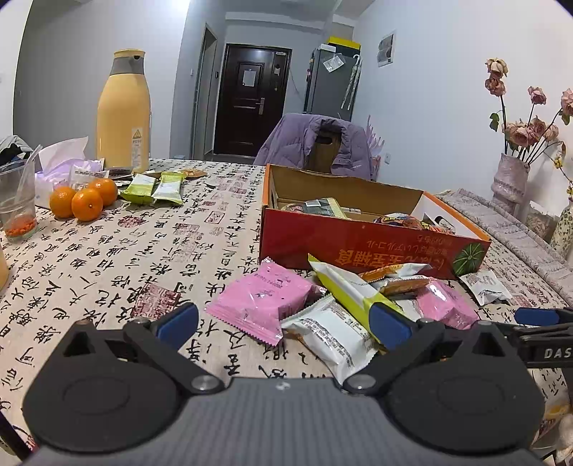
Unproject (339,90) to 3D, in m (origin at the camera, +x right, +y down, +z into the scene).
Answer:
(0.644, -1.739, 2.742)

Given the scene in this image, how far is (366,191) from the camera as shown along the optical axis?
48.9 cm

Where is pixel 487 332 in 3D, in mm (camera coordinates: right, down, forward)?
(73, 34, 71)

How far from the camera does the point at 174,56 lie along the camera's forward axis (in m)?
2.055

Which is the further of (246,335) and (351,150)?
(351,150)

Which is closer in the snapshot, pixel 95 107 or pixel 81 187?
pixel 81 187

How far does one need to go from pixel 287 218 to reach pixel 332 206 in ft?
0.518

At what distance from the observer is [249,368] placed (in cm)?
17.5

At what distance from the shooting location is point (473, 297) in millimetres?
288

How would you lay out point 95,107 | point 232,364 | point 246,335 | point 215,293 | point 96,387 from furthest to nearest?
1. point 95,107
2. point 215,293
3. point 246,335
4. point 232,364
5. point 96,387

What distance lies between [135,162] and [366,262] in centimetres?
53.5

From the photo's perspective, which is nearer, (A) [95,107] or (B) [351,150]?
(B) [351,150]

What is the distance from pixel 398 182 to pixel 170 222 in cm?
175.1

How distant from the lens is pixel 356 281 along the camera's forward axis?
0.746ft

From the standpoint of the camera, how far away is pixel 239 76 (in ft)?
13.159

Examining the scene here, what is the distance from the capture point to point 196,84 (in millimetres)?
2984

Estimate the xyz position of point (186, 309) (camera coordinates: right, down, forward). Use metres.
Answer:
(-0.047, 0.034, 0.121)

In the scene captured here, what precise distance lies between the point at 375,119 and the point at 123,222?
2.394 metres

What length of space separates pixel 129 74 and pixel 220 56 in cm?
424.6

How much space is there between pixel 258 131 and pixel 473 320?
4.767 meters

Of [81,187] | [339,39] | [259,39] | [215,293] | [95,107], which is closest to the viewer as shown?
[215,293]

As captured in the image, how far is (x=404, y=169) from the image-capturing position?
5.525 feet

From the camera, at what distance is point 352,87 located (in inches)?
106.80
